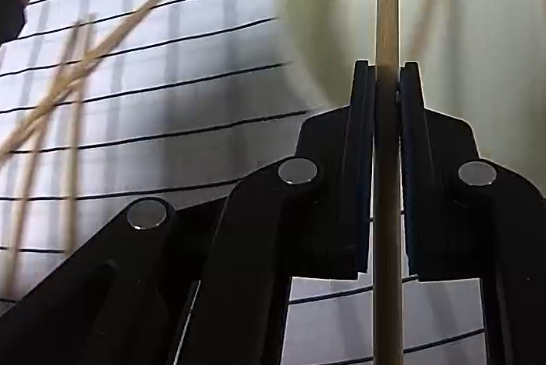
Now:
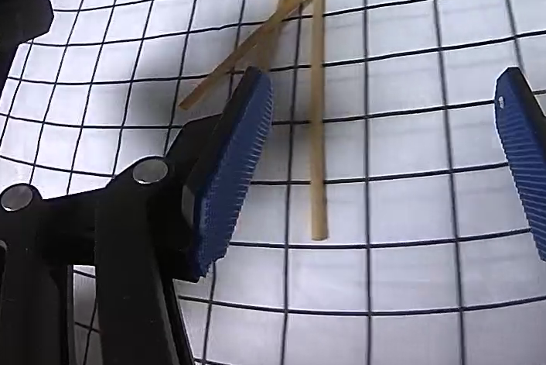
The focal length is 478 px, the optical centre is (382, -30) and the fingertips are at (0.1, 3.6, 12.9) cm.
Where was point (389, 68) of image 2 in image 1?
[129, 152]
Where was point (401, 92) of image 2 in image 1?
[137, 174]
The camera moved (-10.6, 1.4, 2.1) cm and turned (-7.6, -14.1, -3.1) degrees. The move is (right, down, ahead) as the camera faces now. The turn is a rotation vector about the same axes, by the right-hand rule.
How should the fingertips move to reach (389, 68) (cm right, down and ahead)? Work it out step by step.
Match in image 1: (129, 152)
Lens distortion: too large to triangulate
Depth by eye ≈ 29.3 cm
Right of the camera = (x - centre x) × depth / focal length = (389 - 382) × 29.3 / 478 = 0.4 cm
Down from the camera = (y - centre y) × depth / focal length = (68 - (-30)) × 29.3 / 478 = 6.0 cm
Offset = (right, down, depth) - fingertips = (0.4, 6.0, 29.3) - (0.1, 3.6, 12.9) = (0.3, 2.4, 16.4) cm
Would closing now pinch that exact spot? no
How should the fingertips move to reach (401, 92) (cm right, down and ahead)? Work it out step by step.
Match in image 1: (137, 174)
Lens distortion: too large to triangulate
Depth by eye ≈ 28.2 cm
Right of the camera ≈ 1.2 cm
Down from the camera ≈ 7.4 cm
Offset = (right, down, depth) - fingertips = (1.2, 7.4, 28.2) - (0.1, 3.6, 12.9) = (1.1, 3.8, 15.3) cm
Would closing now pinch that exact spot? no
